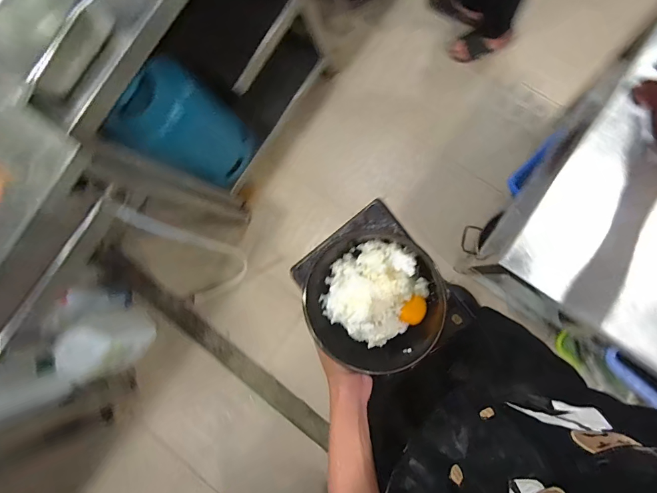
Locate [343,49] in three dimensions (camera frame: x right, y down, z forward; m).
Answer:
(0.066, -0.793, 1.496)

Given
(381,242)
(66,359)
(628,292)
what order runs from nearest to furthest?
(381,242), (628,292), (66,359)

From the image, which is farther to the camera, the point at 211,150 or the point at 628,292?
the point at 211,150

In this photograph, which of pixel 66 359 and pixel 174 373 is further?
pixel 174 373

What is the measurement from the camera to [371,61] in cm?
152.0

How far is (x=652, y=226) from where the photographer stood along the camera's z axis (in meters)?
0.55

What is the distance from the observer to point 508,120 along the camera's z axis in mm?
1324

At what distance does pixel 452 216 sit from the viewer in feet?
4.94

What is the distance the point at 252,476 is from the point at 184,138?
134.4 cm

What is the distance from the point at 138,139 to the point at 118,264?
2.311ft

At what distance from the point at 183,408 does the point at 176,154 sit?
1.06 meters

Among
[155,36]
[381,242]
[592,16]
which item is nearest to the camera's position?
[381,242]

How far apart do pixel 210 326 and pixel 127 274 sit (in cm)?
38.3

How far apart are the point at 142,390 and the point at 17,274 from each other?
70.4cm

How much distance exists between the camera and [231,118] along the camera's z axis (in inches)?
52.05

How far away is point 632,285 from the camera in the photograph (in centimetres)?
56.8

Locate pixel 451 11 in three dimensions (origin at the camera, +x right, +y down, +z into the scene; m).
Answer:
(0.495, -0.936, 1.429)

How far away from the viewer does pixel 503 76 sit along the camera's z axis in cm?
138.0

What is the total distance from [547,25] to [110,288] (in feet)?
6.16

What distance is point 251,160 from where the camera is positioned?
1.44 m

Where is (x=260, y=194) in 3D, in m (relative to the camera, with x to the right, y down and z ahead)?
(-0.256, -0.206, 1.494)

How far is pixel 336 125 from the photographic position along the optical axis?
1556 mm

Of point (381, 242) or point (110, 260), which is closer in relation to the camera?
point (381, 242)
